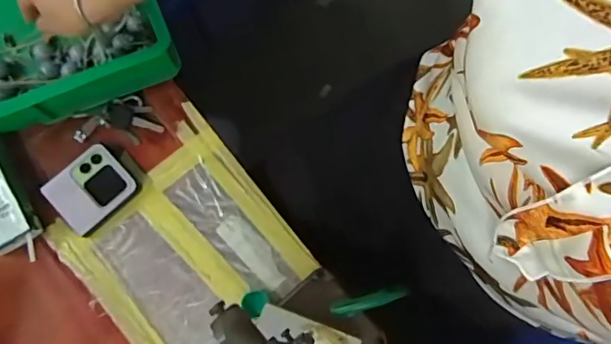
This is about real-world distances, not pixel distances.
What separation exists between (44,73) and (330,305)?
0.452 metres

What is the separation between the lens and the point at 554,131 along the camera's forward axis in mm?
229

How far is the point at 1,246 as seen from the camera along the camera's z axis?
574mm

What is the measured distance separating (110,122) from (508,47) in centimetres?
51.8

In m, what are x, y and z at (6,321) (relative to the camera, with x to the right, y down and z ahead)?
(-0.345, 0.173, 0.585)

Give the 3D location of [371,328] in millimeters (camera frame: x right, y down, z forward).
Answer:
(73, 174, 549)

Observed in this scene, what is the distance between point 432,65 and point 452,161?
0.141 meters

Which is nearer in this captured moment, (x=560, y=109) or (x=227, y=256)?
(x=560, y=109)

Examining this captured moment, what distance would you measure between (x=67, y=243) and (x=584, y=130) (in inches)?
22.85

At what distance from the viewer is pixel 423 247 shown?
0.690 metres

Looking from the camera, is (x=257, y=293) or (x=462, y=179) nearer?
(x=462, y=179)

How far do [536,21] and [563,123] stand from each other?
48 millimetres

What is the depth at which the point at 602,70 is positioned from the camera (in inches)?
7.82

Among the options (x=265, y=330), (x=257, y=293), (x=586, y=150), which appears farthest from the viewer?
(x=257, y=293)

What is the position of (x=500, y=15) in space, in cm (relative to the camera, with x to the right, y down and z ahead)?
(9.4, -7.5, 23.6)

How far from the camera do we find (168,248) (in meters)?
0.599

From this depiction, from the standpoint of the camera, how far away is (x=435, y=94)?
47.3cm

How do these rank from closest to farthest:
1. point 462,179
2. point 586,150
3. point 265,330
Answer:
point 586,150, point 462,179, point 265,330

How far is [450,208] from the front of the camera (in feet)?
1.458

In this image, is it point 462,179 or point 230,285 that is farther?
point 230,285

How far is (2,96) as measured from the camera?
615 millimetres

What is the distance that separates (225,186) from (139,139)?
12.7 cm

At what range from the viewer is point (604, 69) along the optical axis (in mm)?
198
